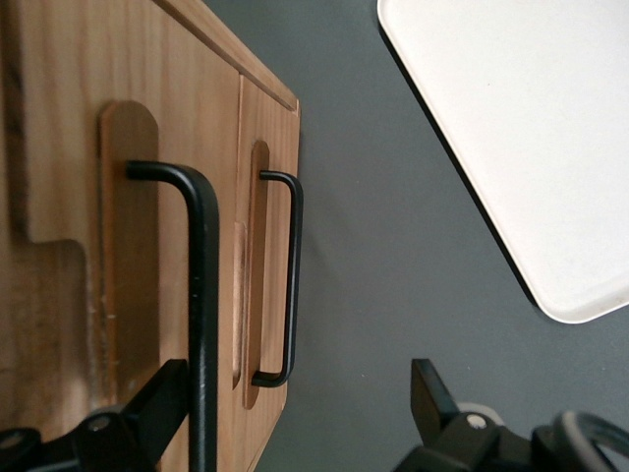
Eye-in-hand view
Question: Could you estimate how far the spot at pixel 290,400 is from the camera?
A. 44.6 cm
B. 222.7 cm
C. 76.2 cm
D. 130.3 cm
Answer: A. 44.6 cm

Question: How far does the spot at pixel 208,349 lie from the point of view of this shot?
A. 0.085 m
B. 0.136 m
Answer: B. 0.136 m

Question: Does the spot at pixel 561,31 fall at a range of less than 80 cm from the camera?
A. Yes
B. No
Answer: A. Yes

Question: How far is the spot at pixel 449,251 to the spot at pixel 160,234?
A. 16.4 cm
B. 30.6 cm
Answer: B. 30.6 cm

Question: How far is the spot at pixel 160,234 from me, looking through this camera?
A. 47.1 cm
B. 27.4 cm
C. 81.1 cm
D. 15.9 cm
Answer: D. 15.9 cm

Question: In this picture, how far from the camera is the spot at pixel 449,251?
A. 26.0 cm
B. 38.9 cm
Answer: B. 38.9 cm

